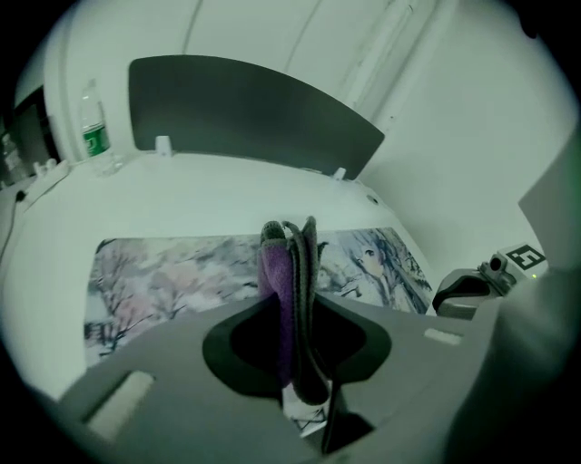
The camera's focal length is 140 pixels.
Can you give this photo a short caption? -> Robot gripper above a white desk
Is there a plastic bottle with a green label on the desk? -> Yes, on the left.
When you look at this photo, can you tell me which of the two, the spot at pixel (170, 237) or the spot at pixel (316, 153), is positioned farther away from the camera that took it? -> My answer is the spot at pixel (316, 153).
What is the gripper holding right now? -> It is holding a folded purple and dark grey cloth.
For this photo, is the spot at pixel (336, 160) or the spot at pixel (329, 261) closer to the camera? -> Pretty sure it's the spot at pixel (329, 261).
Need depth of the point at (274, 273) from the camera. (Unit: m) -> It's roughly 0.094 meters from the lens.
